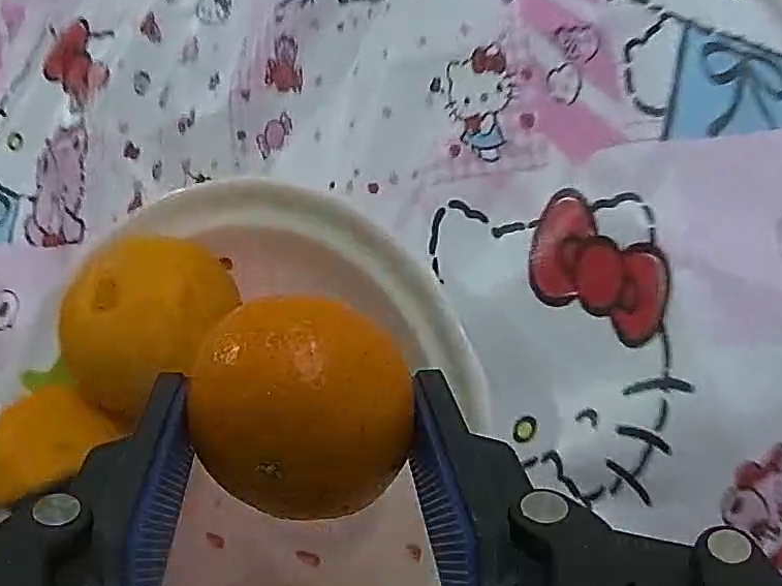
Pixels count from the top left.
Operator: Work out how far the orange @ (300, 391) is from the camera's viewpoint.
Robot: 4.0 in
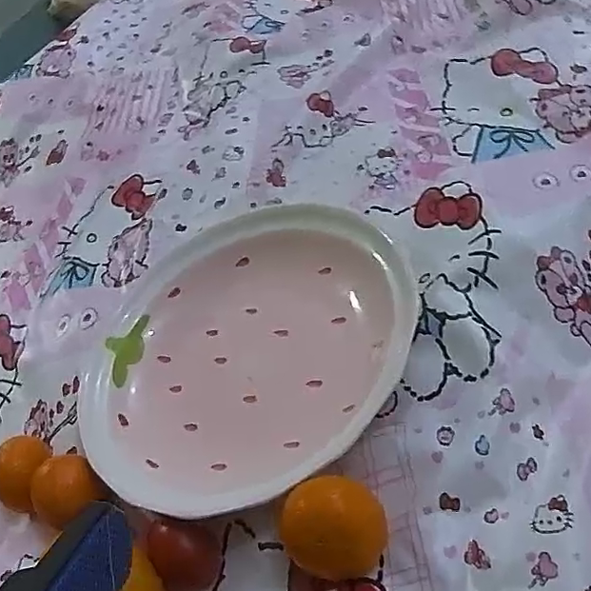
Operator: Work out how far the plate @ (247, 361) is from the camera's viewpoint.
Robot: 12.7 in
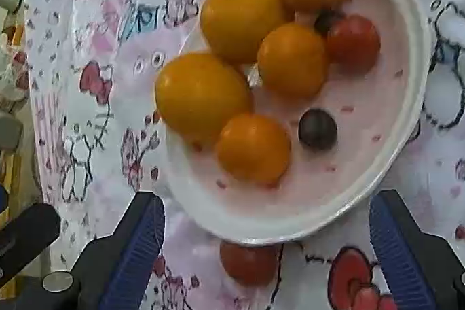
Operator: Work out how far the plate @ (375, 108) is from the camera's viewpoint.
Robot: 8.9 in
